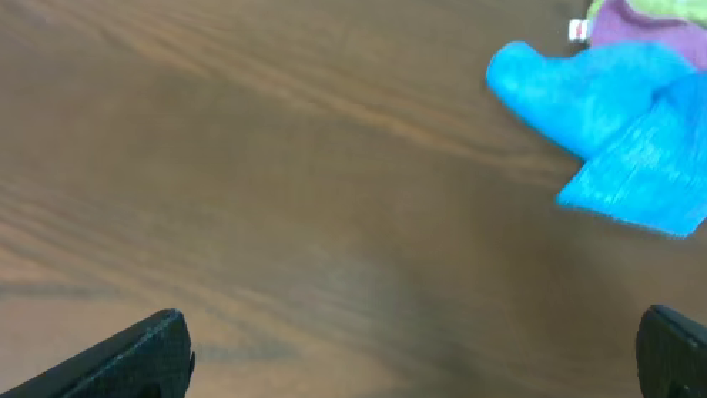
The left/right displacement of the blue cloth @ (669, 126) relative to the tool tip is 216 millimeters right.
Along the tool axis, the blue cloth @ (669, 126) sits beyond the tool tip by 293 millimeters.
